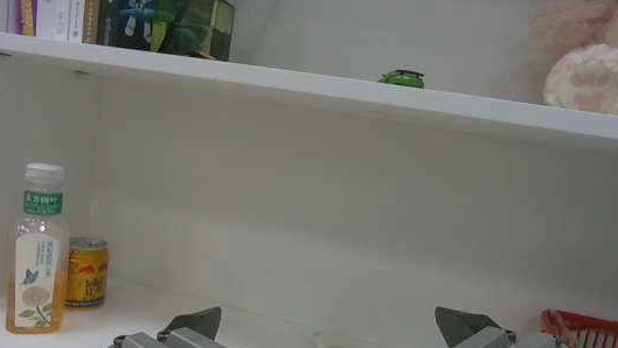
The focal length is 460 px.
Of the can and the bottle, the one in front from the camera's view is the bottle.
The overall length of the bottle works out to twenty centimetres.
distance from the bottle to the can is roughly nine centimetres
